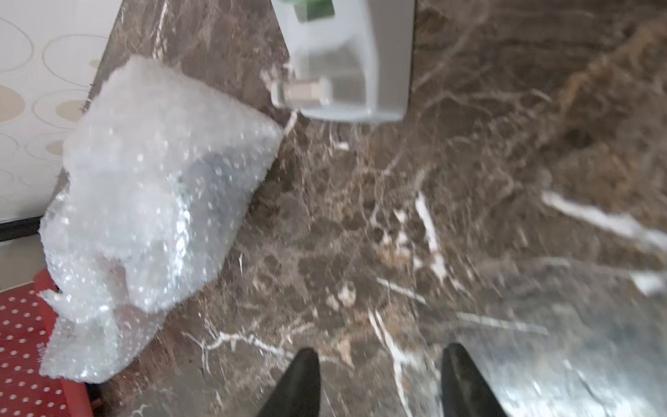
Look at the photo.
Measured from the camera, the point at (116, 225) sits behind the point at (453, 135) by 7.1 cm.
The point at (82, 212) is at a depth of 22.4 cm.
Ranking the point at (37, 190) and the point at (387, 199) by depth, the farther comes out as the point at (37, 190).
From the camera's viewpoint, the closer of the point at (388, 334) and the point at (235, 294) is the point at (388, 334).
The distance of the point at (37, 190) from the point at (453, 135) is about 85.1 cm.
